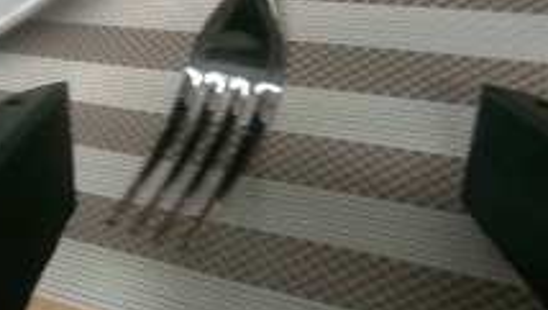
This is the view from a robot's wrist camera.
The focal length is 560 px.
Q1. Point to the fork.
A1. 224,88

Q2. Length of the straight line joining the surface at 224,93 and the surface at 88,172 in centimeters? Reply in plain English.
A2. Best guess: 4.0 cm.

